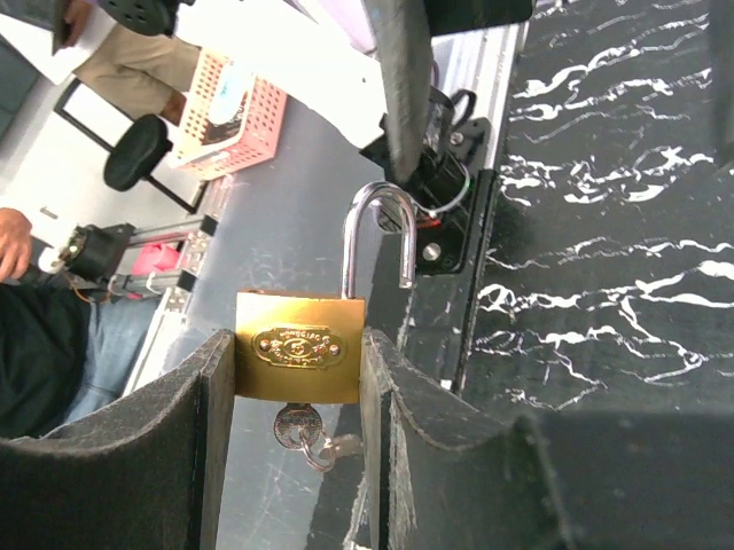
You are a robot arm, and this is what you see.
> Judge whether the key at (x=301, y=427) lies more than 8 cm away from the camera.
yes
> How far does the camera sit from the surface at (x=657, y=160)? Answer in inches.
18 in
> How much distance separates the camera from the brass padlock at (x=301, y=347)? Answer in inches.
6 in
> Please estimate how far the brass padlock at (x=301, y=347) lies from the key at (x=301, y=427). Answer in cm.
3 cm
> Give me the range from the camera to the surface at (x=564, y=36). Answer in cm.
58 cm
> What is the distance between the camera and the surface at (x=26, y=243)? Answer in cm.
89 cm
